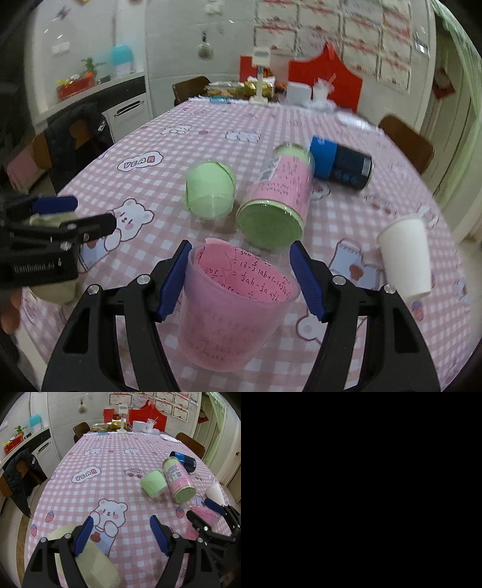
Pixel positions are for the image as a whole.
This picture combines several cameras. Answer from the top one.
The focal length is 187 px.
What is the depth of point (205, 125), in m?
0.454
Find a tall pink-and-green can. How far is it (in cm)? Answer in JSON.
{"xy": [277, 199], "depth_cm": 15.9}
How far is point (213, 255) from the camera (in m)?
0.122
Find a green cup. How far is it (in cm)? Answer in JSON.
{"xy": [211, 190], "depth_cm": 19.2}
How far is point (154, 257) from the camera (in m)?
0.182
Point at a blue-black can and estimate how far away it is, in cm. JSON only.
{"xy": [340, 163], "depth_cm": 25.1}
